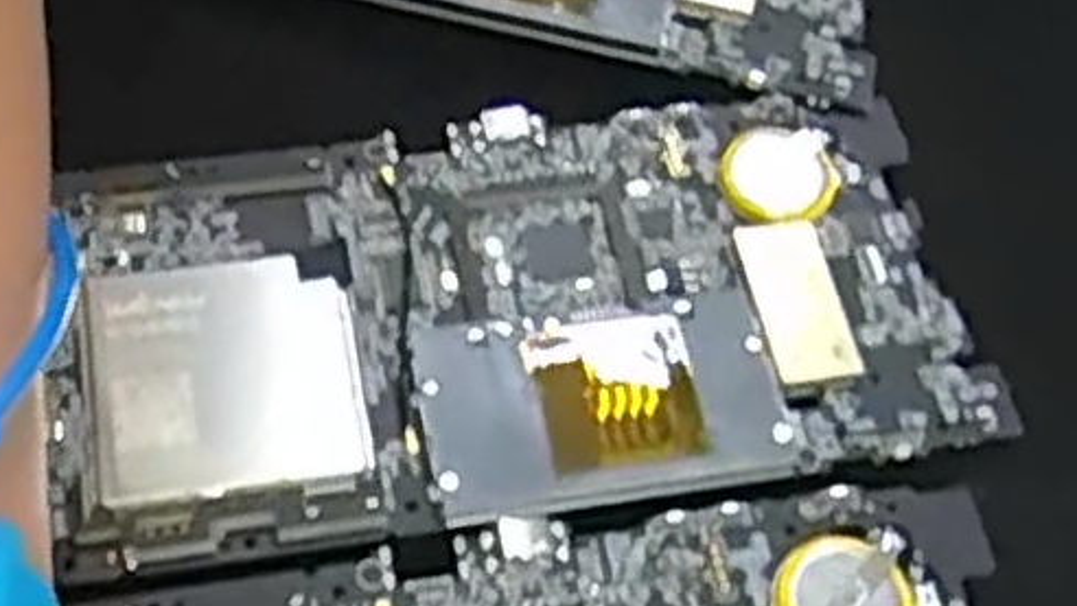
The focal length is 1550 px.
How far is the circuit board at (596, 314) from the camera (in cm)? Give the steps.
Endpoints: (47, 448), (957, 307)
Real span ≈ 15.0 cm
Apparent span = √((957 − 47)² + (448 − 307)²) = 921 px
Distance = focal length × real span ÷ apparent span = 1550 × 15.0 ÷ 921 = 25.2 cm
